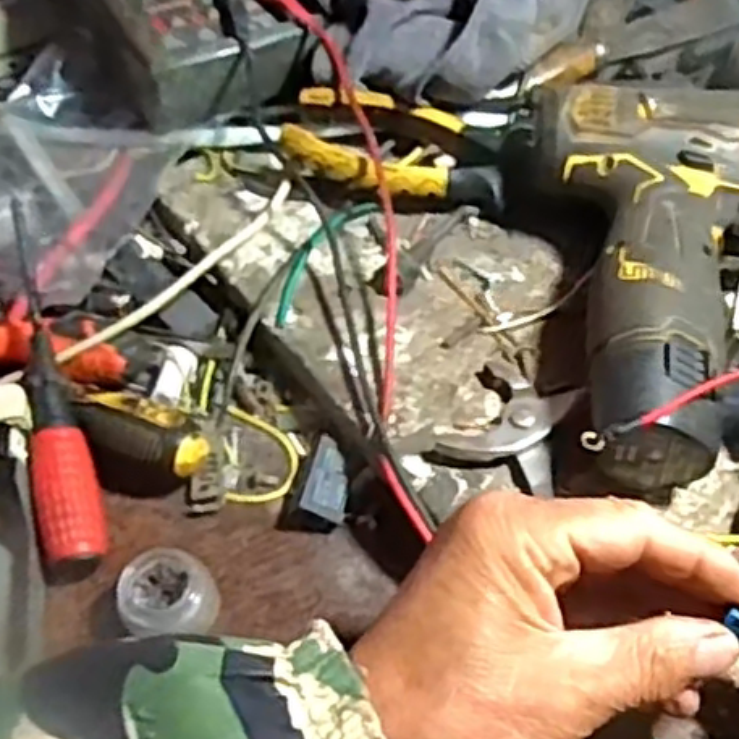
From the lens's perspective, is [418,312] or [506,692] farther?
[418,312]

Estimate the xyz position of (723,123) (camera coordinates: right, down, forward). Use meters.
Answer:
(0.155, -0.108, 0.425)

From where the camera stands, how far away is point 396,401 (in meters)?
0.416

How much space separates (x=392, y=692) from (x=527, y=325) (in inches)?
8.22

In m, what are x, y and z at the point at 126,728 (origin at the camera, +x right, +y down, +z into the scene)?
(-0.065, 0.098, 0.275)

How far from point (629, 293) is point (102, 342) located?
0.230 m

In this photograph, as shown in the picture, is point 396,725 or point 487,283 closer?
point 396,725

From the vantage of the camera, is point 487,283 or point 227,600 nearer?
point 227,600

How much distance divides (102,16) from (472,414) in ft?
0.895

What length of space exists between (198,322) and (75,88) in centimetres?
16.0

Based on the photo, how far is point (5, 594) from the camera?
0.417 m

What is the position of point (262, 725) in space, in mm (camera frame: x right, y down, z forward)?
(-28, 95, 263)

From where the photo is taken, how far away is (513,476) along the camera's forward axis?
0.384 metres

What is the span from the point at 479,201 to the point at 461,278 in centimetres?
4.6

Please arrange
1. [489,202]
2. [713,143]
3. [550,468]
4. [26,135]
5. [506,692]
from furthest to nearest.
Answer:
1. [26,135]
2. [489,202]
3. [713,143]
4. [550,468]
5. [506,692]

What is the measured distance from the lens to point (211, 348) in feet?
1.569

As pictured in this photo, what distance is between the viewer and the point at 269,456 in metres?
0.444

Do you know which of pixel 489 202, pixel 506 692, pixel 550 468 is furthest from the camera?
pixel 489 202

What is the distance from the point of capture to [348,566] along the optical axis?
1.322ft

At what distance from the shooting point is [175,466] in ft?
1.362

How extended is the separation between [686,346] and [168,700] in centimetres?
21.3

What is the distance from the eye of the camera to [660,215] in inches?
15.68

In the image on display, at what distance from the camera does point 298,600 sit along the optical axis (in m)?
0.398
